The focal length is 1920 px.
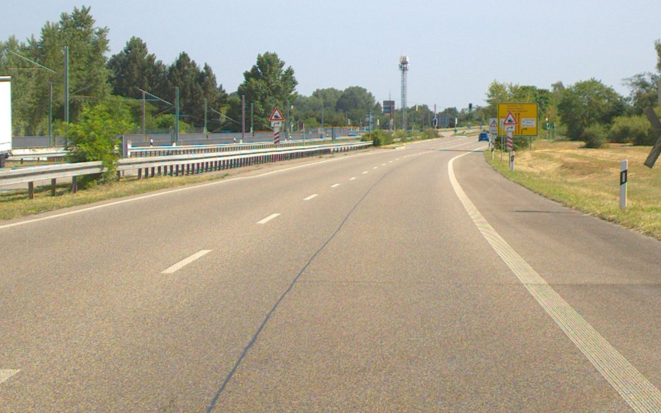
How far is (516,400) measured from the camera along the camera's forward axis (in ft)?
32.8

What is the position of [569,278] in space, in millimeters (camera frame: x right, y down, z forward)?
(2234, 672, 17938)

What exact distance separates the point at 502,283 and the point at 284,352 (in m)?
5.55

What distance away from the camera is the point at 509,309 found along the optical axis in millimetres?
14830

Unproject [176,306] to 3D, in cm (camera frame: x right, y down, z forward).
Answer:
(-118, 76, 1475)

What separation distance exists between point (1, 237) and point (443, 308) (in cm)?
996

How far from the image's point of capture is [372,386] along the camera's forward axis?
10.5m

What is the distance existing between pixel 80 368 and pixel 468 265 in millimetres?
8623

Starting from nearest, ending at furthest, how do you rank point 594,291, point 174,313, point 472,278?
point 174,313 < point 594,291 < point 472,278

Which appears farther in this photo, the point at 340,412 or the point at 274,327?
the point at 274,327

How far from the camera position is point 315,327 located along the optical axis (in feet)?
44.4

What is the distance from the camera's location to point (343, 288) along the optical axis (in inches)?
653

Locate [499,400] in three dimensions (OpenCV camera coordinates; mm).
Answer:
(887, 1010, 10070)

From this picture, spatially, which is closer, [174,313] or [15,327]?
[15,327]

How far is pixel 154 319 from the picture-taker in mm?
13817

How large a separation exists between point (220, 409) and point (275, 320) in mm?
4188

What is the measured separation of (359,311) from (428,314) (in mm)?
613

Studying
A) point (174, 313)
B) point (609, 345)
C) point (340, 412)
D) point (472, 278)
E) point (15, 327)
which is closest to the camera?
point (340, 412)

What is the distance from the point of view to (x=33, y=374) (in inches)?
433

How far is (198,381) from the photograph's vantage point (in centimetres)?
1067

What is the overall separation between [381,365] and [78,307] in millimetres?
4050

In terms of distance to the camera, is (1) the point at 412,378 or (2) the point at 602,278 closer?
(1) the point at 412,378

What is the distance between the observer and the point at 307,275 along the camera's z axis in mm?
17955
